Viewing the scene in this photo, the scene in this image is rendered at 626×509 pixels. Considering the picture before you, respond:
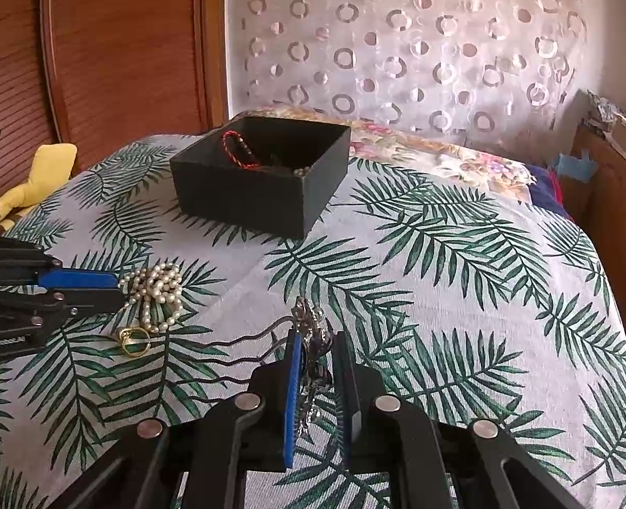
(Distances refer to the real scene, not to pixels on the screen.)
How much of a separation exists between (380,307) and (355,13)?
2062 mm

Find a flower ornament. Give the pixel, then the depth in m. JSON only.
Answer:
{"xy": [308, 323], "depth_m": 0.132}

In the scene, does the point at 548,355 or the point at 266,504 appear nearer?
the point at 266,504

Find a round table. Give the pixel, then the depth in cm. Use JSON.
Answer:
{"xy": [498, 276], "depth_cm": 21.9}

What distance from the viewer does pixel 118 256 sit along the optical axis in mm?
236

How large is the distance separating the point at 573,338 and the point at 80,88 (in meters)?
1.19

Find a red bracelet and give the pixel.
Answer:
[236,148]

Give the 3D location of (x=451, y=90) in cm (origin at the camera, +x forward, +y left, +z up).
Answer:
(165.5, -85.9, 103.4)

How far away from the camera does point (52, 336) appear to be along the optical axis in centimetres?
16.9

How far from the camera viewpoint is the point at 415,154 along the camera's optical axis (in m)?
1.14

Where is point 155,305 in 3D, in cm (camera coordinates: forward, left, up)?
(19.9, 11.0, -3.4)

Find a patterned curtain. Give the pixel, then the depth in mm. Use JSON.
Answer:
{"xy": [396, 30], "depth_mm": 1539}

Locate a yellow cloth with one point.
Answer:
[36,179]

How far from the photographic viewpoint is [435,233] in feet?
0.85

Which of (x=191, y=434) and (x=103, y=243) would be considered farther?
(x=103, y=243)

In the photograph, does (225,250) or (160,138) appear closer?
(225,250)

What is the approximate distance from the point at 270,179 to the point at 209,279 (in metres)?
0.08

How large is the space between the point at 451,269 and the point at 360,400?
0.574 feet

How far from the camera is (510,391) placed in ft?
0.48

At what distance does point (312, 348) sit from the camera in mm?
119

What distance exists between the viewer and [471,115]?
1.70 metres

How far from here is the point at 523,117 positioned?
60.20 inches
